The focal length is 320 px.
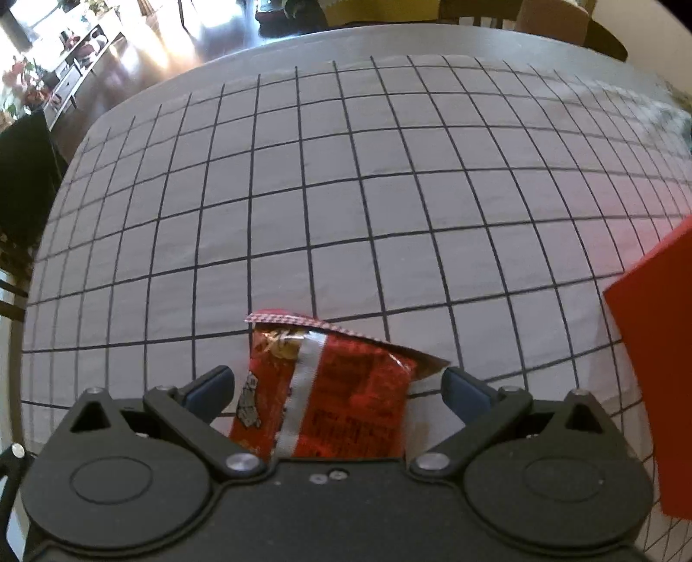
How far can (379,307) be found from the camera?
0.176m

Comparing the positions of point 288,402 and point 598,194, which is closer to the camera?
point 288,402

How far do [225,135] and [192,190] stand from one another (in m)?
0.059

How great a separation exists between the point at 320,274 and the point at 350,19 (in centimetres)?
172.6

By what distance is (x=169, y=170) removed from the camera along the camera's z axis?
0.225 m

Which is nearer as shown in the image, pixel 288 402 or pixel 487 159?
pixel 288 402

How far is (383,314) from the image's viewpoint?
17.5 centimetres

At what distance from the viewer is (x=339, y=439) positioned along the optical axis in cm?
11.0

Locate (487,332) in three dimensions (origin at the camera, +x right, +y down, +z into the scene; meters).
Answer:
(0.082, 0.021, 0.167)

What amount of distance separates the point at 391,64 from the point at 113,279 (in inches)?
12.15

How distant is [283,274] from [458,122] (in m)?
0.182

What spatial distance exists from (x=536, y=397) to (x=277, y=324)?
146 mm

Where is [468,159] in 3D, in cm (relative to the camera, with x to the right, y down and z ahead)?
(9.3, -9.8, 20.6)

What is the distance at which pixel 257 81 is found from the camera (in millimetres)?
256

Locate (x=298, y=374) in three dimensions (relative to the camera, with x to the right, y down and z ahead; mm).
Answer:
(-15, 29, 117)

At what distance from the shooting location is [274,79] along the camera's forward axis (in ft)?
0.833

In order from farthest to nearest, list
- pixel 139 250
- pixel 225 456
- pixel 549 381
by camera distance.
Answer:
pixel 139 250, pixel 549 381, pixel 225 456

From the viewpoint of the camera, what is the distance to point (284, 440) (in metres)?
0.109

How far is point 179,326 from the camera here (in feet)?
0.593

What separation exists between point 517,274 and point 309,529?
183 millimetres

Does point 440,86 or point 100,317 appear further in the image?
point 440,86

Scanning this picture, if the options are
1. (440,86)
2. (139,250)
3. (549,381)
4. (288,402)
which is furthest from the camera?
(440,86)

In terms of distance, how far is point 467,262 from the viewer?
18.1 centimetres
